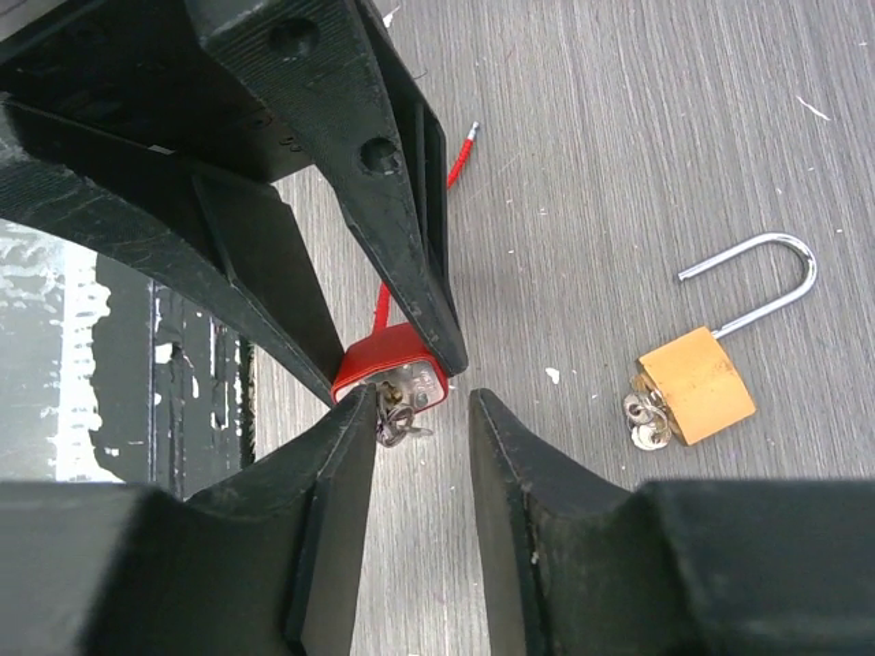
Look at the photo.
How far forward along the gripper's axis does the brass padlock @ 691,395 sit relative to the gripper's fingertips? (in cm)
8.6 cm
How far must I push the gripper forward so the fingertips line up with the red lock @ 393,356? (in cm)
1.5 cm
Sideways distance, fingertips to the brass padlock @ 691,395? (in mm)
Right by 150 mm
